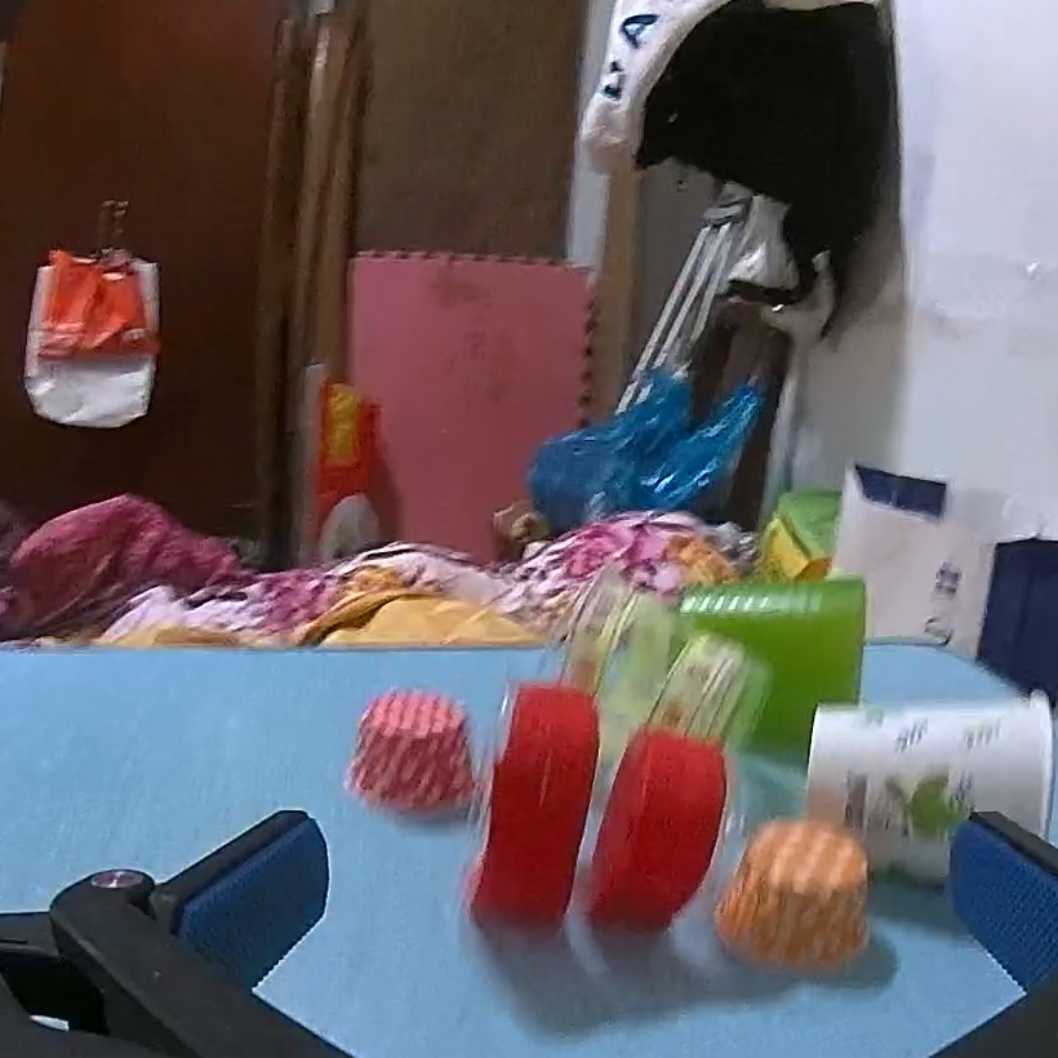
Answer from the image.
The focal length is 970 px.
<question>How far should the red striped cupcake liner located at (x=414, y=751) move left/right, up/down and forward/back, in the camera's frame, to reach where the red-banded cup located at (x=658, y=830) is?</question>
<answer>Right 82 mm / down 11 mm / back 67 mm.</answer>
<question>Which side of the image would the orange liner located at (x=795, y=893) move toward on its way to the red striped cupcake liner located at (x=414, y=751), the left or the right?</question>
<answer>Left.</answer>
<question>Which way across the photo must the red striped cupcake liner located at (x=414, y=751) be dragged so that it reaches the white cup located at (x=934, y=764)? Answer right or left.</question>
<answer>Right.</answer>
<question>Is the orange liner located at (x=795, y=893) too wide to fit between the fingers when they open to 20 mm? Reply YES or NO.</question>
<answer>YES.</answer>
